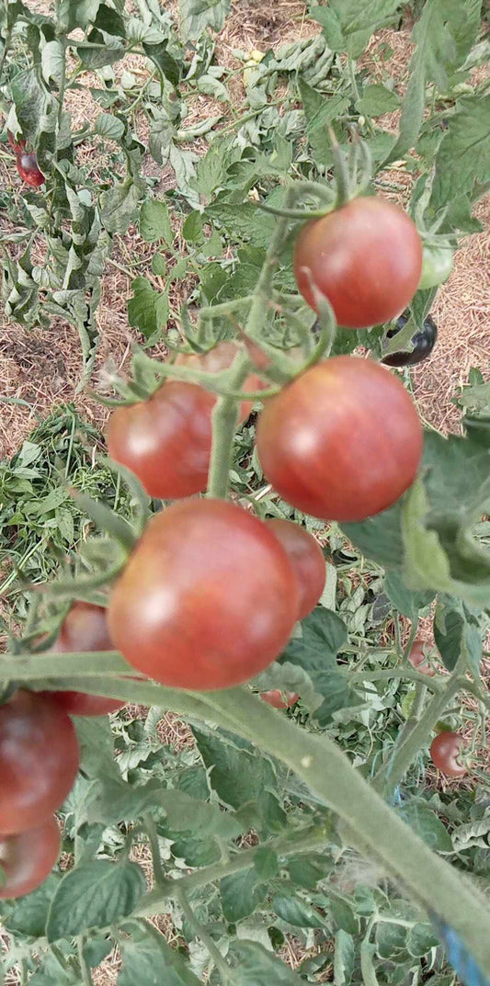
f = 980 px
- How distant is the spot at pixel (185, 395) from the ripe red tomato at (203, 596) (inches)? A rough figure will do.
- Roughly 4 inches in a straight line.
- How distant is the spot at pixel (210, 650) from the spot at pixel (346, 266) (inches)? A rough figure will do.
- Roughly 5 inches in a straight line.
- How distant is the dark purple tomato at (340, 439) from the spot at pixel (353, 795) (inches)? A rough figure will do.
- Roughly 4 inches in a straight line.
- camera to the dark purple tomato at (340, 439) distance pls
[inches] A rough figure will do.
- It's about 10 inches away.
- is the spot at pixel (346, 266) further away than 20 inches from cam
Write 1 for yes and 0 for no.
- 0
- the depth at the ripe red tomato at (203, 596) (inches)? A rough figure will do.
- I'd say 9 inches.
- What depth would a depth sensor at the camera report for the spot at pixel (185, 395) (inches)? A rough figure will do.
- I'd say 12 inches.
